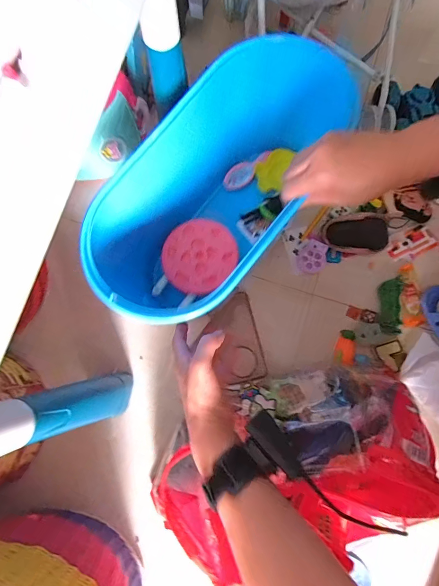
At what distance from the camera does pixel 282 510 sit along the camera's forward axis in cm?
29.3

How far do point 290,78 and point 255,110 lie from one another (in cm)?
6.8

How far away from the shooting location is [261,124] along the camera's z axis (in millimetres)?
528

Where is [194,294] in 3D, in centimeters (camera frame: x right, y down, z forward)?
(-3.9, 0.3, 52.7)

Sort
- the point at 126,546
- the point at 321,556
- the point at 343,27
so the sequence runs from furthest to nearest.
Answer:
the point at 343,27, the point at 126,546, the point at 321,556

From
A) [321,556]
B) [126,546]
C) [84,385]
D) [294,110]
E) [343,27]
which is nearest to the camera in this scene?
[321,556]

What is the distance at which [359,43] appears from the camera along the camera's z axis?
714 millimetres

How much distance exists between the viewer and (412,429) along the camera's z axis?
15.93 inches

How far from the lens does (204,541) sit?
0.335 metres

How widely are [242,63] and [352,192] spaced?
0.784 feet

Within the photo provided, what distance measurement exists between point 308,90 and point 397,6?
0.292m

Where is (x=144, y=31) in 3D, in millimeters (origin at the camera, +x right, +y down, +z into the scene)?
(-83, -291, 370)

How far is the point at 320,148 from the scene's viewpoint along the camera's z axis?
33.2cm

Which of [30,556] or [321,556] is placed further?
[30,556]

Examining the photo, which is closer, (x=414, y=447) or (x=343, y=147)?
(x=343, y=147)

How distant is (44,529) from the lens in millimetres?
462

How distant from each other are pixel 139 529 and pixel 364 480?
15.91 inches

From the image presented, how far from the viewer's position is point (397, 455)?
0.352 m

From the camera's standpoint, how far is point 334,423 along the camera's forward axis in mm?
478

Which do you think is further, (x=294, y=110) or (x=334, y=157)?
(x=294, y=110)

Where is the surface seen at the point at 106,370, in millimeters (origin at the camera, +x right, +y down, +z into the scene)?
(-215, 147, 632)

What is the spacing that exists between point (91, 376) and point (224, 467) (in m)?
0.391

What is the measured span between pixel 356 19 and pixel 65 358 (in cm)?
86.2
